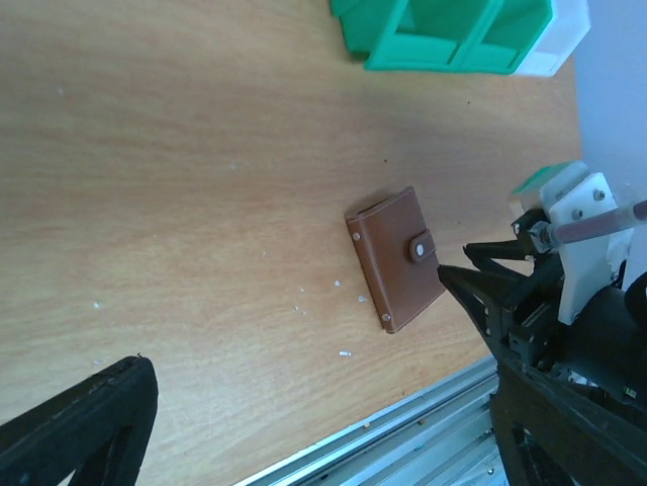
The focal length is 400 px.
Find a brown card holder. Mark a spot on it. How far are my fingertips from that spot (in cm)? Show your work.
Where the fingertips would meet: at (322, 380), depth ~ 9.5 cm
Brown card holder: at (389, 233), depth ~ 33.0 cm
Ahead = object depth - fingertip depth = 33.0 - 9.5 = 23.5 cm
Right of the fingertips ~ 5.7 cm
Down from the fingertips ~ -3.9 cm
Total distance = sqrt(ahead**2 + right**2 + down**2) = sqrt(23.5**2 + 5.7**2 + (-3.9)**2) = 24.5 cm
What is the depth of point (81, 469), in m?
0.079
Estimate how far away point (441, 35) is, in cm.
36.5
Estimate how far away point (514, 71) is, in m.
0.436
